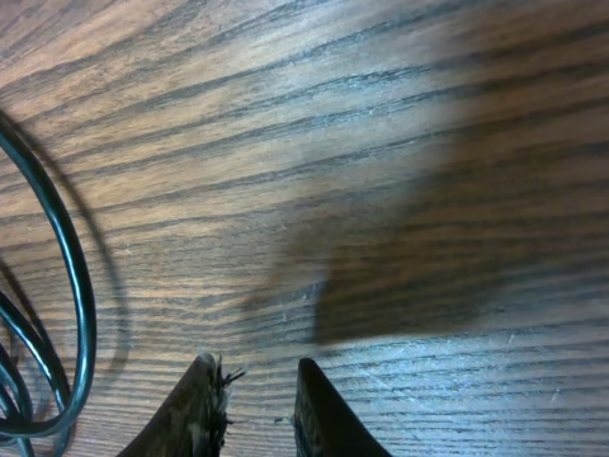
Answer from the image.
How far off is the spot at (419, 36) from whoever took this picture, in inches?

Close to 2.8 inches.

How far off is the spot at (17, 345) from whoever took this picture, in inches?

Close to 5.8 inches.

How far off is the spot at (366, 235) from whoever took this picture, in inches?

Close to 3.5 inches.

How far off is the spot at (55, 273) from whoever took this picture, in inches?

Close to 4.9 inches.

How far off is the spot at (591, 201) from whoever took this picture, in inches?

Close to 3.0 inches.

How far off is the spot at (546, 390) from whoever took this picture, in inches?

Close to 3.6 inches.

